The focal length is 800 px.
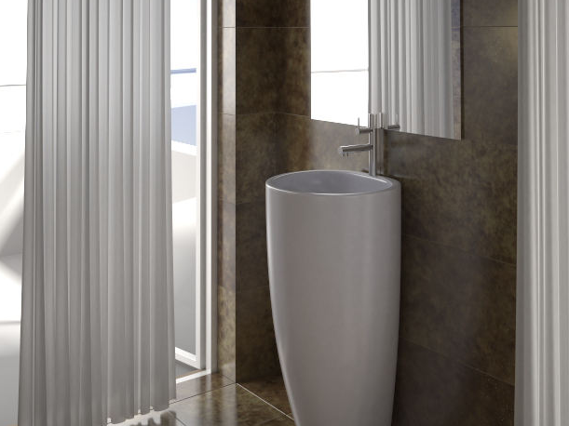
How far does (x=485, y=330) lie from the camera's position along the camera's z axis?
2.65 m

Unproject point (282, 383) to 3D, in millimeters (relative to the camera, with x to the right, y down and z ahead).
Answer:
(-6, 656, 3500)

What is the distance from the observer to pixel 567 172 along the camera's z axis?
7.42ft

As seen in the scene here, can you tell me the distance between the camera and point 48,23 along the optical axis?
8.86ft

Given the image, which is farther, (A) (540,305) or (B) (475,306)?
(B) (475,306)

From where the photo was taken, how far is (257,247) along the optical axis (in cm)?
345

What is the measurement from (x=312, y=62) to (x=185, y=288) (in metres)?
1.16

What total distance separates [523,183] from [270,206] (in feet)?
2.69

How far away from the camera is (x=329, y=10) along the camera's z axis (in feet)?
9.85

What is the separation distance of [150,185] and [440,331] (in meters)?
1.15

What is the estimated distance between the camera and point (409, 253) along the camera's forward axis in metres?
2.87

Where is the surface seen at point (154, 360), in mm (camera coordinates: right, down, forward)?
(-479, 520, 3206)

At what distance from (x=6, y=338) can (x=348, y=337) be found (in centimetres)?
203

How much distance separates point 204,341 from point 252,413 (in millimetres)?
470

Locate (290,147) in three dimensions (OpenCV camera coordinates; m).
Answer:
(0.02, -0.27, 3.34)

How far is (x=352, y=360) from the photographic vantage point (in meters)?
2.73

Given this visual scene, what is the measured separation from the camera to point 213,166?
11.2ft

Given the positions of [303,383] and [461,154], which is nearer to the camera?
[461,154]

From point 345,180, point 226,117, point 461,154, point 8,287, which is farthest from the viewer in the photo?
point 8,287

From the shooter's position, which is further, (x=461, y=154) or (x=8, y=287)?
(x=8, y=287)

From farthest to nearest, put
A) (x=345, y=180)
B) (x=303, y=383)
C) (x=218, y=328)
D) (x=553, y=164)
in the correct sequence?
(x=218, y=328)
(x=345, y=180)
(x=303, y=383)
(x=553, y=164)

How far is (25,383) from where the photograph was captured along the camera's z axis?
2899 mm

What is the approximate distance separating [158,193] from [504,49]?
138 cm
